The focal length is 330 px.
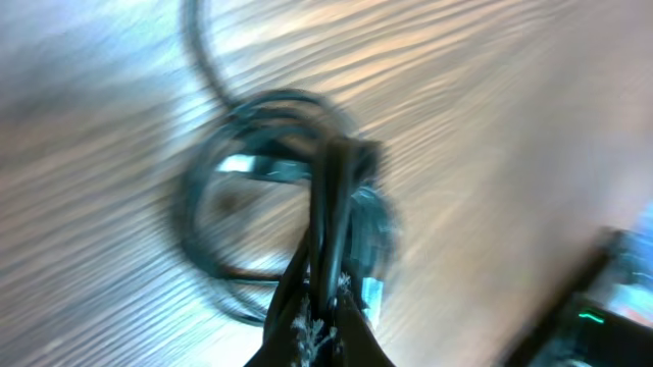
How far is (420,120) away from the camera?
22.0cm

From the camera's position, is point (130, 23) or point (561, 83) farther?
point (561, 83)

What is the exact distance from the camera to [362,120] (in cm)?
19.5

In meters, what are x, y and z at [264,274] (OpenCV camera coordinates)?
(-0.034, 0.049, 0.181)

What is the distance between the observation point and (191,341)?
167mm

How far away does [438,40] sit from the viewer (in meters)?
0.213

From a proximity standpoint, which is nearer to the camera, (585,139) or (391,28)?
(391,28)

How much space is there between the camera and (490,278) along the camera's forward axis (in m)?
0.307

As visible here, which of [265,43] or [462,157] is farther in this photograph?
[462,157]

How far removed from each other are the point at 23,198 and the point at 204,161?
0.066m

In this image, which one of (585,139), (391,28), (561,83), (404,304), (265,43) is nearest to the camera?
(265,43)

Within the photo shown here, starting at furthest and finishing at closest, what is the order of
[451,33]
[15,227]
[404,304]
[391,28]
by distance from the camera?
[404,304] > [451,33] > [391,28] > [15,227]

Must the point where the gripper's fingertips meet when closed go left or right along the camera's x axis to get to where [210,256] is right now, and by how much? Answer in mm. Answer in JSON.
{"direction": "left", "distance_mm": 57}

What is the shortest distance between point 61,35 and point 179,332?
136 mm

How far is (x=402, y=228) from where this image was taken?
231 millimetres

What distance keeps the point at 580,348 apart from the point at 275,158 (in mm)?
362

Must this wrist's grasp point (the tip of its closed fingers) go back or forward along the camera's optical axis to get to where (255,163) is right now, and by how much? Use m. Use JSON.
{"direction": "forward", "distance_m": 0.068}

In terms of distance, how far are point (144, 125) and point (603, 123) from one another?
454 millimetres

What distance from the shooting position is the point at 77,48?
12.1cm

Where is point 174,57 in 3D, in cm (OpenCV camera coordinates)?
(-6.4, -5.3, 13.8)

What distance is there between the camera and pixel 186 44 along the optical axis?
0.139 m

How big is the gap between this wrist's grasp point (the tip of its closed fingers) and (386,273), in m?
0.146

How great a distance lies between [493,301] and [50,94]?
1.180ft

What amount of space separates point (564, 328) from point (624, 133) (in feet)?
0.836

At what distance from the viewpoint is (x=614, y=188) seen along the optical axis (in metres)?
0.424

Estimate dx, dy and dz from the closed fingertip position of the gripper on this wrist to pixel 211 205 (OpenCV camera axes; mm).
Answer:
(-54, -24, 63)

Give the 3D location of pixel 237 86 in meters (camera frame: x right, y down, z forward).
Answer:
(-0.042, -0.046, 0.153)
